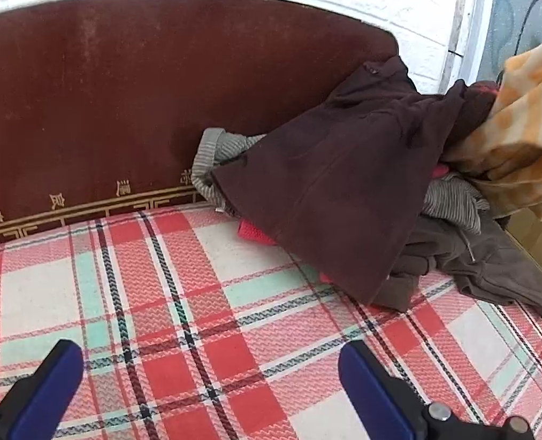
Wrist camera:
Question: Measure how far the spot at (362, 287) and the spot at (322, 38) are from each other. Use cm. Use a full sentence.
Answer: The vector from the spot at (362, 287) to the spot at (322, 38) has a length of 30.5 centimeters.

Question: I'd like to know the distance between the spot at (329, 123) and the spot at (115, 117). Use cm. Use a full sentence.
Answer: The spot at (329, 123) and the spot at (115, 117) are 23.4 centimeters apart.

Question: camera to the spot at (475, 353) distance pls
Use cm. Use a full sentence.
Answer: The camera sees the spot at (475, 353) at a depth of 28.2 centimeters.

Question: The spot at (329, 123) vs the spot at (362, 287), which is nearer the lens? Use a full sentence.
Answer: When the spot at (329, 123) and the spot at (362, 287) are compared by distance to the camera, the closer is the spot at (362, 287).

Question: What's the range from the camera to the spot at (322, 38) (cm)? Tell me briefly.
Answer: The spot at (322, 38) is at a depth of 37.3 centimeters.

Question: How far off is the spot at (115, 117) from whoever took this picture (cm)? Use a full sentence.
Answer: The distance between the lens and the spot at (115, 117) is 29.6 centimeters.

